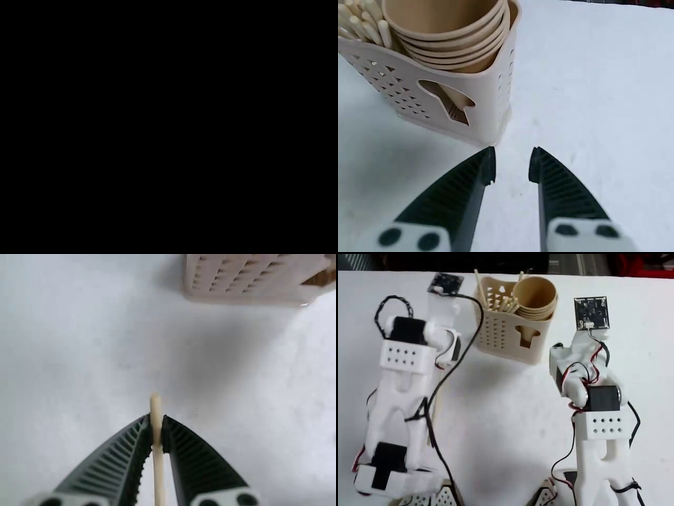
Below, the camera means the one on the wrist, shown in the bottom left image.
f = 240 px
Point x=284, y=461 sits eleven inches from the camera.
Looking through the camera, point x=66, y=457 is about eleven inches away.
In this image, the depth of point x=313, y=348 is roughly ten inches.
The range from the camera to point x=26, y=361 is ten inches.
